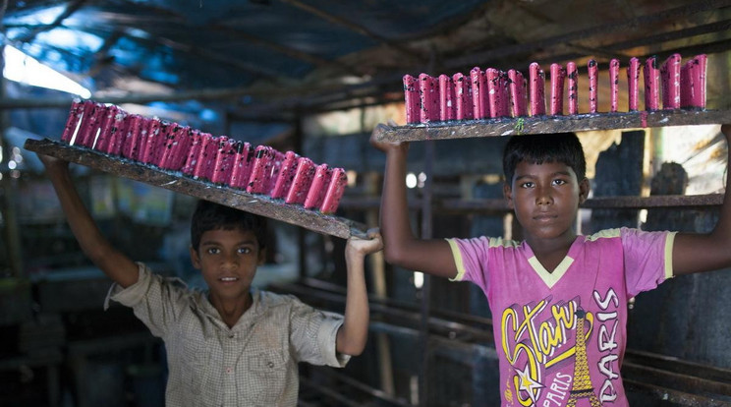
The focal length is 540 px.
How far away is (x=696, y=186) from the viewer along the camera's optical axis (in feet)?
8.87

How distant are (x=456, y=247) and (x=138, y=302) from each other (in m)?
1.41

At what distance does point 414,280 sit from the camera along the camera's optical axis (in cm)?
513

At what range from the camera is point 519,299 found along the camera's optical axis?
198 centimetres

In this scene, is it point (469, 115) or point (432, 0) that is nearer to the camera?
point (469, 115)

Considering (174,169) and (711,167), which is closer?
(174,169)

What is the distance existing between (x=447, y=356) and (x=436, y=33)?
2.33 metres

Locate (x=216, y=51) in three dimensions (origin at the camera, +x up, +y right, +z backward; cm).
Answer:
(146, -143, -518)

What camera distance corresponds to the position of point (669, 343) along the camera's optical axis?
268 centimetres

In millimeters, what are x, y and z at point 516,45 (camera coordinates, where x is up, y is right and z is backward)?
(909, 869, -3107)

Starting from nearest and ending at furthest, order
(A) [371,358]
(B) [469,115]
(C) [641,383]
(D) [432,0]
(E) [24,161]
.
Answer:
(B) [469,115]
(C) [641,383]
(D) [432,0]
(A) [371,358]
(E) [24,161]

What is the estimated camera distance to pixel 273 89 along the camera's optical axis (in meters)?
4.79

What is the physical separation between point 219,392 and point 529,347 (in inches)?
50.4

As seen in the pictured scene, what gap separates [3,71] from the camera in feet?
18.0

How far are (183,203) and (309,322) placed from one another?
34.1 ft

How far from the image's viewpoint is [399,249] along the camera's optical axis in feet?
6.86

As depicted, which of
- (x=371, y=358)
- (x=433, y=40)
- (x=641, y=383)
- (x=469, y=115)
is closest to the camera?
(x=469, y=115)

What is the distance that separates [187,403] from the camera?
233cm

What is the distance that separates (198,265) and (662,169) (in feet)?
7.87

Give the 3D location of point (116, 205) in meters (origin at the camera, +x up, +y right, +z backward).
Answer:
(-0.04, -3.77, -8.16)

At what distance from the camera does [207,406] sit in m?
2.27

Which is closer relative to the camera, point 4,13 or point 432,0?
point 432,0

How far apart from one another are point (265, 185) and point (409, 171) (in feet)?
10.3
